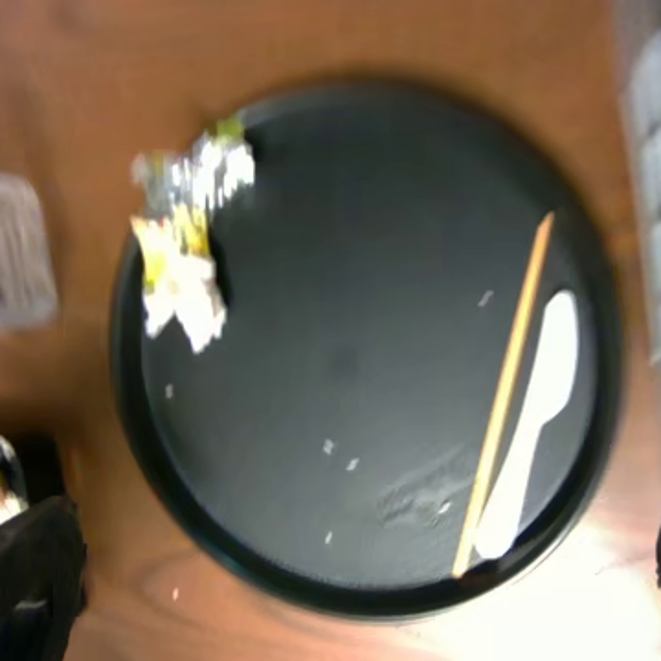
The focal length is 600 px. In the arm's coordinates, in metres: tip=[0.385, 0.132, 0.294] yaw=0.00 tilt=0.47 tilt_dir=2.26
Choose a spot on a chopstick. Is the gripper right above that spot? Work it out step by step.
Chopstick: pixel (520, 324)
Going straight down, the gripper lands at: (517, 350)
Gap right in the picture ≈ 0.002 m
Gap up in the picture ≈ 0.017 m
Picture right, in the arm's axes = (cos(yaw), sin(yaw)) = (cos(0.00), sin(0.00)) = (1.000, 0.000)
Picture up, in the arm's axes = (-sin(yaw), cos(yaw)) = (0.000, 1.000)
Move = gap right × picture right + gap up × picture up = 0.002 × (1.000, 0.000) + 0.017 × (0.000, 1.000) = (0.002, 0.017) m
Target = tip + move = (0.385, 0.132) + (0.002, 0.017) = (0.387, 0.149) m
Distance to move = √(0.002² + 0.017²) = 0.017 m
Lined up (within 0.02 m)? 0.017 < 0.02, so yes
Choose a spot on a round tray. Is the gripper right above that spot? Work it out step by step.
Round tray: pixel (305, 430)
Going straight down, the gripper lands at: (517, 350)
Gap right in the picture ≈ -0.147 m
Gap up in the picture ≈ -0.064 m
Picture right, in the arm's axes = (cos(yaw), sin(yaw)) = (cos(0.00), sin(0.00)) = (1.000, 0.000)
Picture up, in the arm's axes = (-sin(yaw), cos(yaw)) = (0.000, 1.000)
Move = gap right × picture right + gap up × picture up = -0.147 × (1.000, 0.000) + (-0.064) × (0.000, 1.000) = (-0.147, -0.064) m
Target = tip + move = (0.385, 0.132) + (-0.147, -0.064) = (0.238, 0.068) m
Distance to move = √((-0.147)² + (-0.064)²) = 0.160 m
Lined up (within 0.02 m)? 0.160 ≥ 0.02, so no
